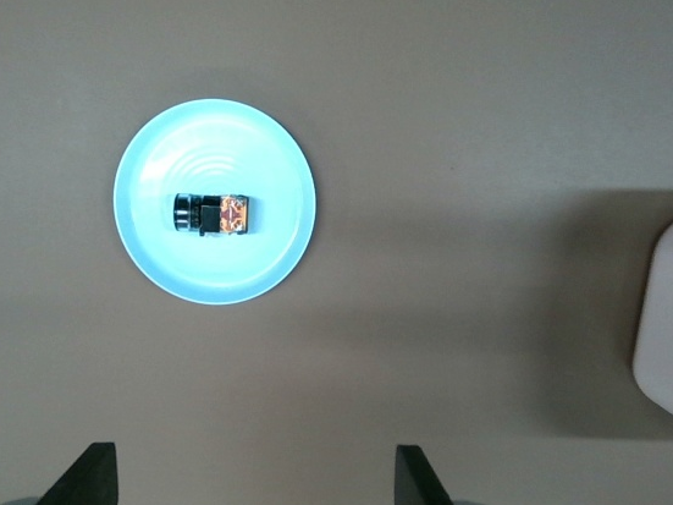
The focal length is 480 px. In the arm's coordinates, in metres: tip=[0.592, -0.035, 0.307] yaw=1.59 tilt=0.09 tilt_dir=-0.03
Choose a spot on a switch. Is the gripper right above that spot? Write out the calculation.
Switch: pixel (209, 214)
Spot straight below the gripper: (277, 300)
Gap right in the image ≈ -0.057 m
Gap up in the image ≈ 0.084 m
Image right, in the arm's axes = (cos(yaw), sin(yaw)) = (cos(1.59), sin(1.59)) = (-0.019, 1.000)
Image up, in the arm's axes = (-sin(yaw), cos(yaw)) = (-1.000, -0.019)
Move = gap right * image right + gap up * image up = -0.057 * (-0.019, 1.000) + 0.084 * (-1.000, -0.019) = (-0.083, -0.059) m
Target = tip + move = (0.592, -0.035) + (-0.083, -0.059) = (0.509, -0.094) m
Length of the move = sqrt((-0.083)^2 + (-0.059)^2) = 0.102 m
Lined up (within 0.02 m)? 0.102 >= 0.02, so no
